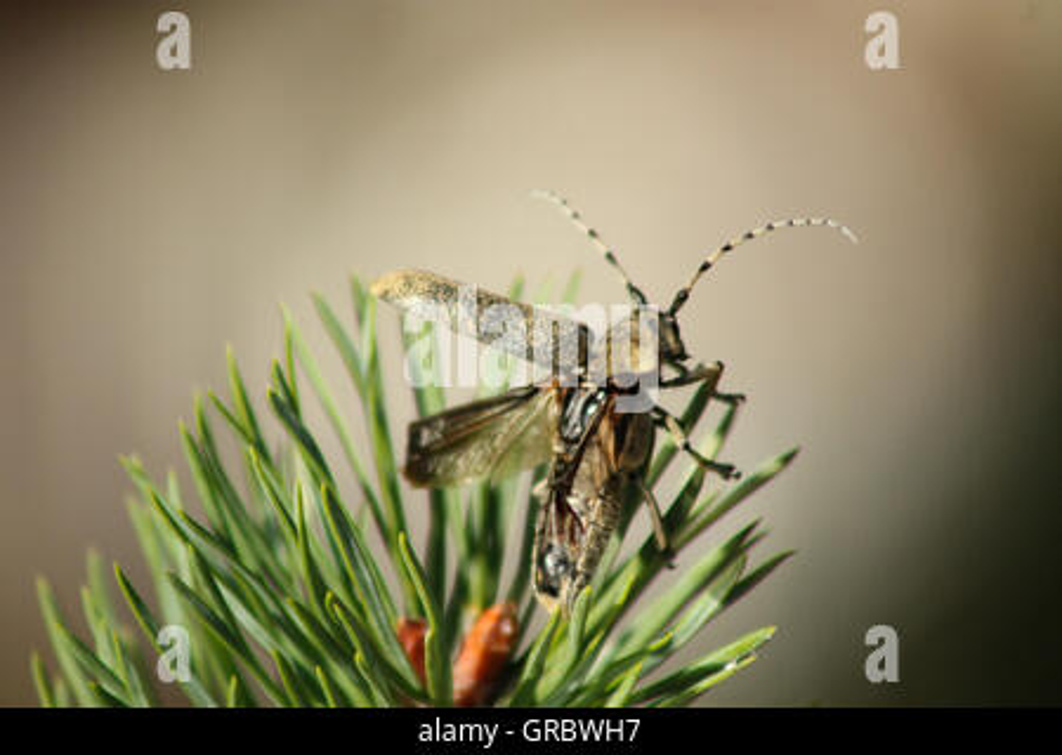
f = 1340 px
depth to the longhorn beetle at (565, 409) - 0.076 m
